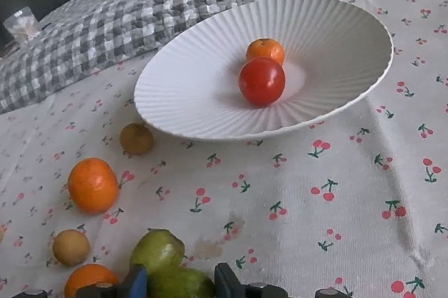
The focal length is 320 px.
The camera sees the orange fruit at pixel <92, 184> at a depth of 230 millimeters.
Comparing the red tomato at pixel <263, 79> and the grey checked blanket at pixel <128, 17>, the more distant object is the grey checked blanket.
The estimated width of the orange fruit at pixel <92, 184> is 38 millimeters.
